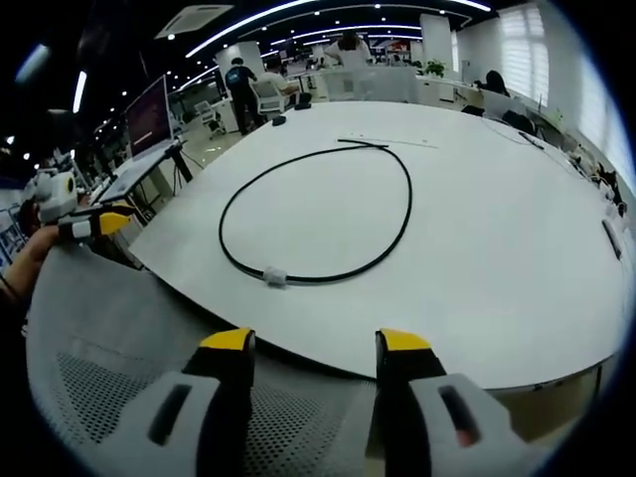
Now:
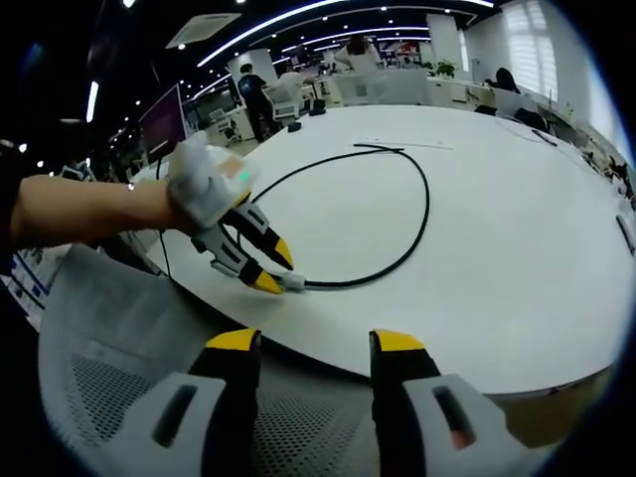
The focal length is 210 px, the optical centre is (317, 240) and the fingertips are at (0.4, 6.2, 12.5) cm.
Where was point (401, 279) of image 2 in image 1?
[383, 275]
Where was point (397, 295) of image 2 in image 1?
[379, 291]
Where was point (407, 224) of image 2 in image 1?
[389, 220]
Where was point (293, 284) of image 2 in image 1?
[275, 279]
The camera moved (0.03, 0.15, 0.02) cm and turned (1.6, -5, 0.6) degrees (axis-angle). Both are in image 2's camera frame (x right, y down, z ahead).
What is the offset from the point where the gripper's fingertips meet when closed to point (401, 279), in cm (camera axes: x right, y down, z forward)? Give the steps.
Match in image 1: (383, 275)
Lens distortion: small
Without the rotation = (383, 275) rotated by (-1.6, 5, -0.6) degrees = (405, 281)
Shift in x = 405 - 401 = 4 px, too small to triangulate
Estimated depth ~ 24.8 cm
Right of the camera ~ 10.7 cm
Down from the camera ~ 5.0 cm
From the fingertips = (right, down, depth) - fingertips = (10.7, 5.0, 24.8) - (0.4, 6.2, 12.5) = (10.3, -1.2, 12.3) cm
Is that point where the fingertips would close? no
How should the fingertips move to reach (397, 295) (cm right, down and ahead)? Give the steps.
Match in image 1: (379, 291)
Lens distortion: small
Without the rotation = (379, 291) rotated by (-1.6, 5, -0.6) degrees = (401, 298)
Shift in x = 401 - 397 = 4 px, too small to triangulate
Estimated depth ~ 23.4 cm
Right of the camera ~ 9.7 cm
Down from the camera ~ 6.6 cm
From the fingertips = (right, down, depth) - fingertips = (9.7, 6.6, 23.4) - (0.4, 6.2, 12.5) = (9.3, 0.4, 10.9) cm
Is that point where the fingertips would close? no
